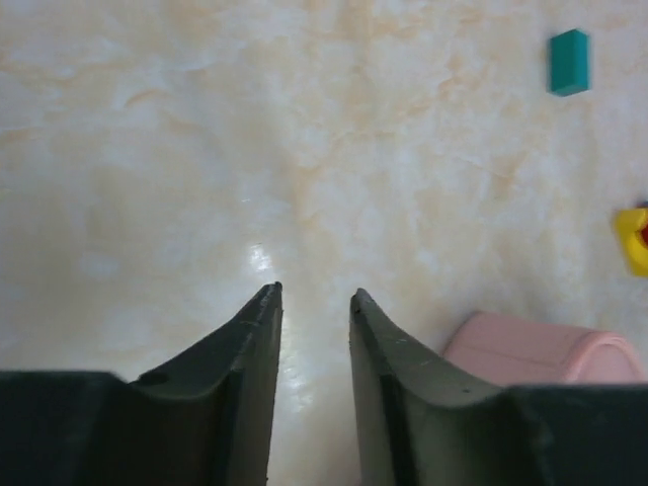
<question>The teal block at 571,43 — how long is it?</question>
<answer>6 cm.</answer>
